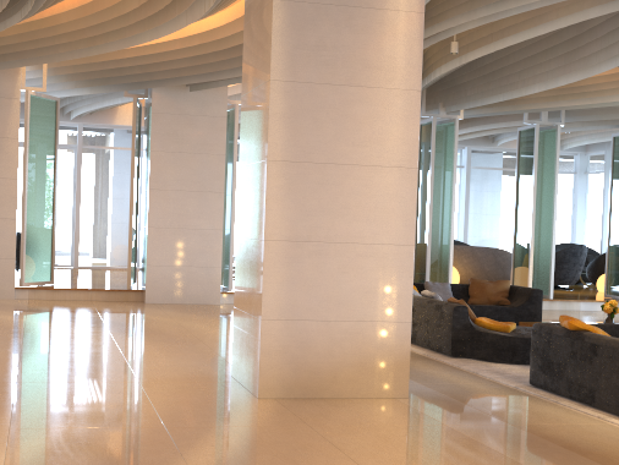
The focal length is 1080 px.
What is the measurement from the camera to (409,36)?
8.76 m

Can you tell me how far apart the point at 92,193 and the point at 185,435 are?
1879 centimetres

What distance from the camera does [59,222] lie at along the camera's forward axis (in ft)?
81.9

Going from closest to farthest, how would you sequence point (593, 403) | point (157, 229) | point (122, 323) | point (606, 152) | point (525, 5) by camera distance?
point (593, 403)
point (525, 5)
point (122, 323)
point (157, 229)
point (606, 152)

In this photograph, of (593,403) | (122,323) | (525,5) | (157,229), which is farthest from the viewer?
(157,229)

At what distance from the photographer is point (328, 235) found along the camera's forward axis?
8.63m

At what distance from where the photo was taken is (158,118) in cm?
1783

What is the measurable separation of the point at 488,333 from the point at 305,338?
11.1ft

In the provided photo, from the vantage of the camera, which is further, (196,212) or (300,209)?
(196,212)

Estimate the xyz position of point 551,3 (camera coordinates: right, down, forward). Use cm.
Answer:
(223, -211, 1006)

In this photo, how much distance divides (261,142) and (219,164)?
30.8 feet

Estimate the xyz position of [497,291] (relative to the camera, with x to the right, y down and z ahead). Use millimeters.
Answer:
(2785, 882, 16065)

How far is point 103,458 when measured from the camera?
619 centimetres

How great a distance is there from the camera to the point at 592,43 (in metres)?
13.6

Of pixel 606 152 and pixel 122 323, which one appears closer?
pixel 122 323

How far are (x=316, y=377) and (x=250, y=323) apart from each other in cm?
75

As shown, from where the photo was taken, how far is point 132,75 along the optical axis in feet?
57.8

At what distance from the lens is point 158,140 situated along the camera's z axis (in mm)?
17828

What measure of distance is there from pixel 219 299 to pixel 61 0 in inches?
271

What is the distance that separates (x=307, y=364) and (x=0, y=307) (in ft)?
28.3

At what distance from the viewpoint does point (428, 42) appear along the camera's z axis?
1261 cm

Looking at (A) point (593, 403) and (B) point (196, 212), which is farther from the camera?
(B) point (196, 212)

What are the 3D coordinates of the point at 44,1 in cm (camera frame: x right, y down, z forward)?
(-274, -239, 1132)
